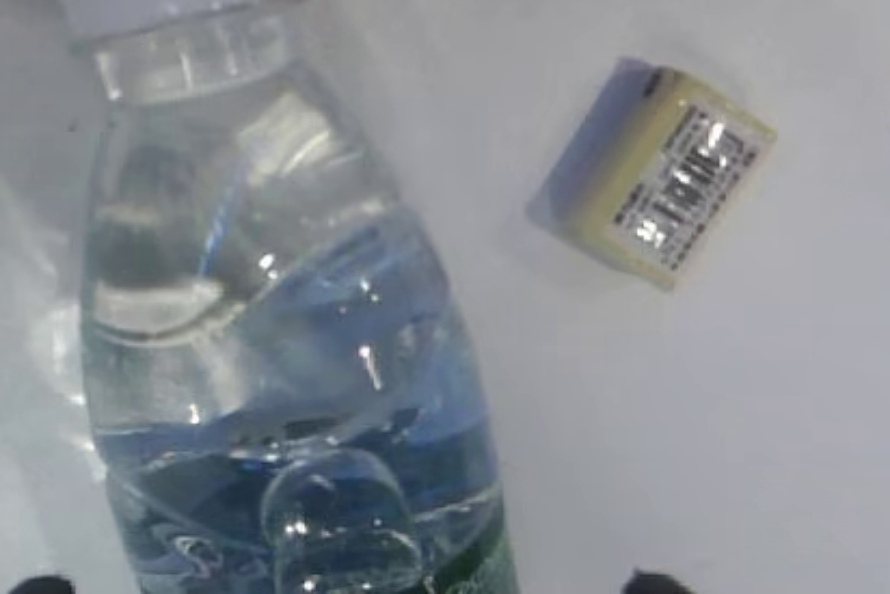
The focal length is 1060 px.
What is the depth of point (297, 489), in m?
0.141
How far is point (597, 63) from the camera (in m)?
0.181
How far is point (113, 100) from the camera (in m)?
0.172
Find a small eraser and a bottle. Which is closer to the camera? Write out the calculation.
Small eraser: pixel (690, 147), depth ~ 17.7 cm
Bottle: pixel (288, 407), depth ~ 13.9 cm
Compare the depths: 13.9 < 17.7
Closer: bottle
